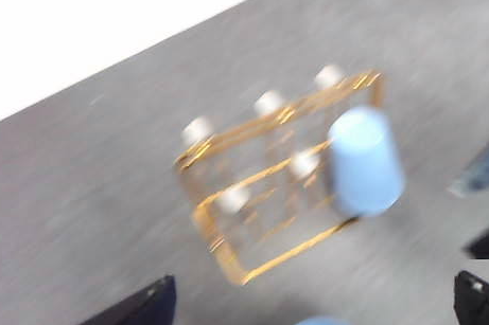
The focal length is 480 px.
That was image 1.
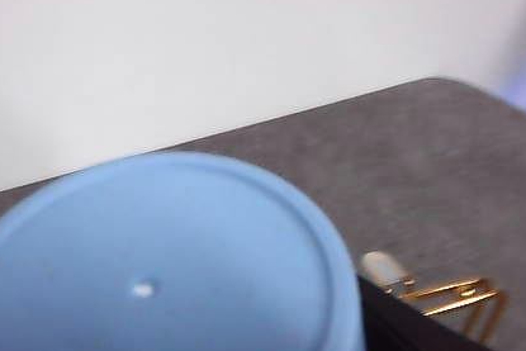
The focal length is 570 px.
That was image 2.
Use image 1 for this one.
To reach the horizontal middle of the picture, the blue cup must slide left.
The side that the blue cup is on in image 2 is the left.
